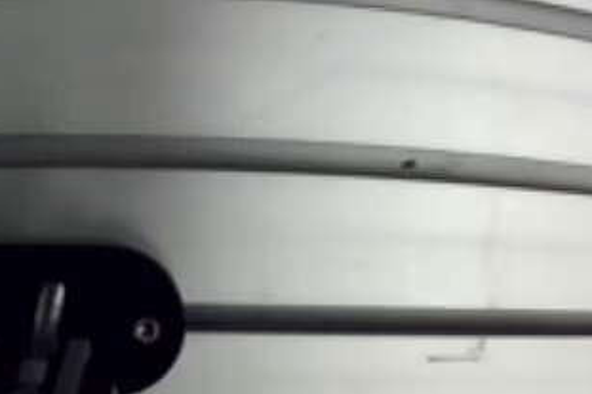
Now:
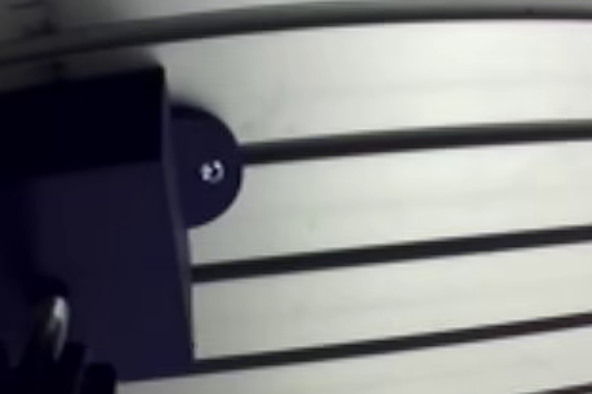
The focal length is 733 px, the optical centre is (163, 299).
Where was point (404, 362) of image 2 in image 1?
out of view
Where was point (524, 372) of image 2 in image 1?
out of view
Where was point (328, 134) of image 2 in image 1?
out of view
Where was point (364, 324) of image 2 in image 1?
out of view
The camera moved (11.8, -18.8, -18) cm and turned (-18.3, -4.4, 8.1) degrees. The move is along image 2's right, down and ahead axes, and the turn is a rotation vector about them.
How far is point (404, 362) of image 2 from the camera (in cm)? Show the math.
Same point in image 1: out of view, so can't triangulate
Estimated depth ~ 32.0 cm
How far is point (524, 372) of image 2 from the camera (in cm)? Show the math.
Same point in image 1: out of view, so can't triangulate
Estimated depth ~ 32.4 cm
